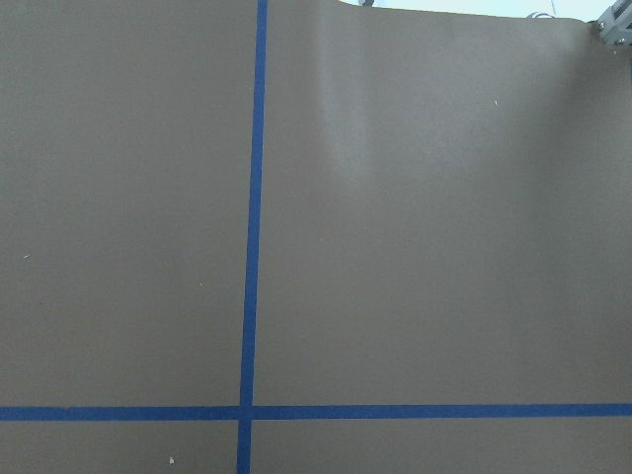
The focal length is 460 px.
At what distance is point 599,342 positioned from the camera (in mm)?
400

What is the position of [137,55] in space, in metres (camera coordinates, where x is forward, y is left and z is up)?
(0.439, 0.171, 0.176)

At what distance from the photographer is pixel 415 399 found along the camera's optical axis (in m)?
0.37

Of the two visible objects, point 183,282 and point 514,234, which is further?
point 514,234

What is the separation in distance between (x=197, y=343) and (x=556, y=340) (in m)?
0.30

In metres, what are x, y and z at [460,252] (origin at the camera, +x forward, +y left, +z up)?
(0.412, -0.130, -0.012)

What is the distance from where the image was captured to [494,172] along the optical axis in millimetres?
439

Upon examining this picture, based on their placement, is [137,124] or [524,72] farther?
[524,72]

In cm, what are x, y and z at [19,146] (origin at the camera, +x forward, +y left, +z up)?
(40.1, 26.1, 8.1)

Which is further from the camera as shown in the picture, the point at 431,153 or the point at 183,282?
the point at 431,153

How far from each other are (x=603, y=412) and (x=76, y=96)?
0.54m

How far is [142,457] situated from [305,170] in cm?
26.8

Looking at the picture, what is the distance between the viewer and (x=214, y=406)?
35.5cm

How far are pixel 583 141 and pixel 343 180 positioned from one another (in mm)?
250

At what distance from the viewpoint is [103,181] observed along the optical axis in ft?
1.31

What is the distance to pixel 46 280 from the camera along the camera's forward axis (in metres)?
0.37

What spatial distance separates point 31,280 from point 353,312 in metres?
0.26

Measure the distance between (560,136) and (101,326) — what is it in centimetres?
46.0

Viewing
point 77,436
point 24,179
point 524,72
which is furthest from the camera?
point 524,72

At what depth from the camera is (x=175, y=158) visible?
41.2cm

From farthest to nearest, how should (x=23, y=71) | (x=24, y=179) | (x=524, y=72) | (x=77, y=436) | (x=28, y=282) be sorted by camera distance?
(x=524, y=72), (x=23, y=71), (x=24, y=179), (x=28, y=282), (x=77, y=436)

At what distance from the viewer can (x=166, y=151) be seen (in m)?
0.41

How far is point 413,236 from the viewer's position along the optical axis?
1.353ft
